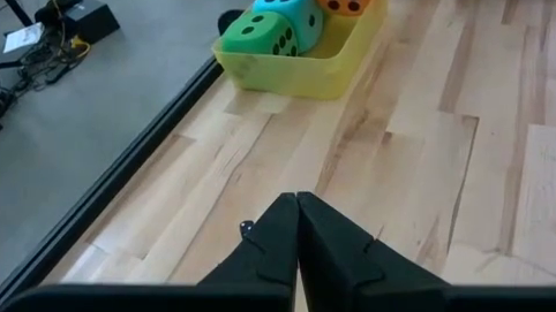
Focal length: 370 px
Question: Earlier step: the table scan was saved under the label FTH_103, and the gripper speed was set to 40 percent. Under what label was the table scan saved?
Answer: FTH_103

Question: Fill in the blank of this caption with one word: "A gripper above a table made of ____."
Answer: Wood

Question: The surface at [57, 195] or the green die @ [262, 36], farther from camera?
Answer: The surface at [57, 195]

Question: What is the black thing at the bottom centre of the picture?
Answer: The robot's gripper

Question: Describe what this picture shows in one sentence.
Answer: A black gripper is over a light wooden tabletop, with a yellow container of large colourful dice near the top edge and some cables on the grey floor at the left.

